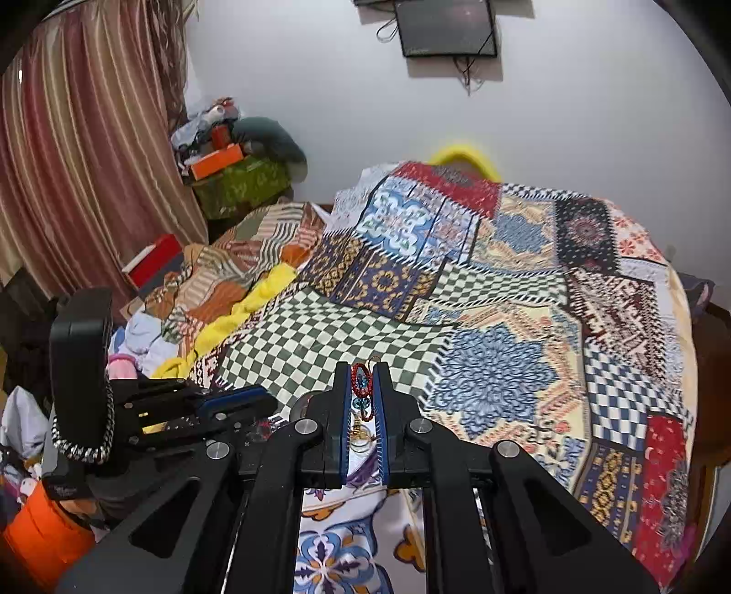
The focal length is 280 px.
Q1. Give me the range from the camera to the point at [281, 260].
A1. Around 87.3 cm

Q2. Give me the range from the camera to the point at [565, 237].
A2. Around 46.4 cm

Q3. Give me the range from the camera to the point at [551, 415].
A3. Around 18.7 cm

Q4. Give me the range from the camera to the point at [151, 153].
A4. Around 119.1 cm

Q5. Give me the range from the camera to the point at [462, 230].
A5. Around 49.4 cm

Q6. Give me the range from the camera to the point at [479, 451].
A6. Around 6.6 cm

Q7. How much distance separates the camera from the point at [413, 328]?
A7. Around 35.7 cm

